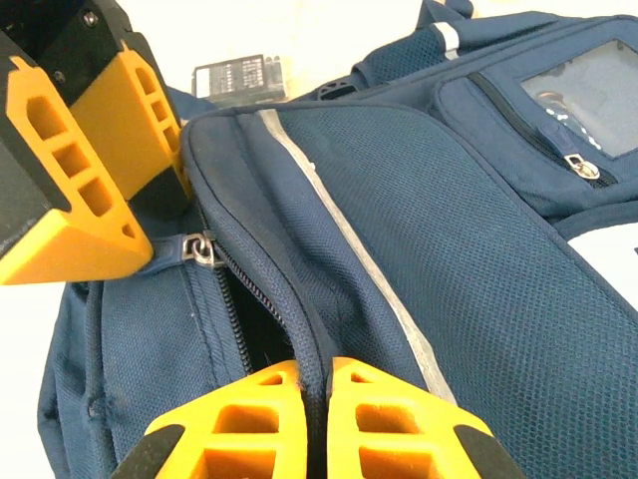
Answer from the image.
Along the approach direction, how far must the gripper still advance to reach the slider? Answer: ~0.044 m
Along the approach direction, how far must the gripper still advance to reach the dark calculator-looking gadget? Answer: ~0.319 m
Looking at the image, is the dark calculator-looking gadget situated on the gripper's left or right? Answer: left
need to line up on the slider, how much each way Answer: left: 0.039 m; up: 0.011 m
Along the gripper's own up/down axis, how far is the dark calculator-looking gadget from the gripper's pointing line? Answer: up: 0.043 m
